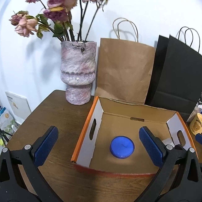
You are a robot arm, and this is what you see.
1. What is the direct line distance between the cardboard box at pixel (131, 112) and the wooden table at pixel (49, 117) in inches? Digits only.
11.4
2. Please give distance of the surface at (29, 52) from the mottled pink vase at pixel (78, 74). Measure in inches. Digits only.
15.4
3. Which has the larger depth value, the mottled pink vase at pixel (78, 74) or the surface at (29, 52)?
surface at (29, 52)
